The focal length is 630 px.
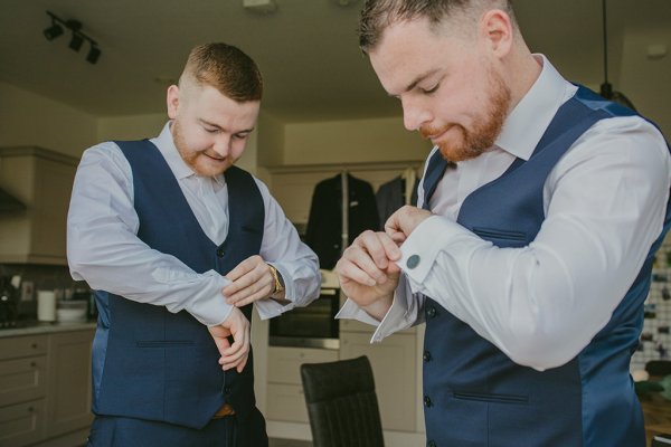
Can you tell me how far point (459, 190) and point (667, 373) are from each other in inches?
103

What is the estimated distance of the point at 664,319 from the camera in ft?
12.3

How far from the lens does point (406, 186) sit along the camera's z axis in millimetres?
5582

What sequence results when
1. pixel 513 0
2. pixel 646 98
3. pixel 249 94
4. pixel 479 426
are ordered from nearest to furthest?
1. pixel 479 426
2. pixel 249 94
3. pixel 513 0
4. pixel 646 98

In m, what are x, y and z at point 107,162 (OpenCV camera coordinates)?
(-0.54, -0.14, 1.48)

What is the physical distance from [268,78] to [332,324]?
221 centimetres

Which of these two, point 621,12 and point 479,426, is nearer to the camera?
point 479,426

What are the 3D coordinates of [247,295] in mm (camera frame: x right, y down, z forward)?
(-205, 169, 1469)

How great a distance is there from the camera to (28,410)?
14.5ft

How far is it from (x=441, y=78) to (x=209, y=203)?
0.88 m

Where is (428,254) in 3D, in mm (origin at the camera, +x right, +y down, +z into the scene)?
(118, 39, 797)

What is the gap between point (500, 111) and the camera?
92 cm

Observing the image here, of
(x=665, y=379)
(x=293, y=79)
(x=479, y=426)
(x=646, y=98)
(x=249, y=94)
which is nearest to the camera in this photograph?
(x=479, y=426)

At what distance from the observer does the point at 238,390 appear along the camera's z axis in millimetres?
1531

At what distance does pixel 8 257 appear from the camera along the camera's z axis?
4.88m

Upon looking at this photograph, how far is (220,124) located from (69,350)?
3.95m

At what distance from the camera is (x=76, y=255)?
4.50ft

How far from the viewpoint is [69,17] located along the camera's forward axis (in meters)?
3.84

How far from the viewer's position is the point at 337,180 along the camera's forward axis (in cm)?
574

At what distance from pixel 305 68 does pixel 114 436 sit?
12.2 feet

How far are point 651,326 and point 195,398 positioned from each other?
321cm

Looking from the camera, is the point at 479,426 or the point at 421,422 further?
the point at 421,422

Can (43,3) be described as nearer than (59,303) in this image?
Yes
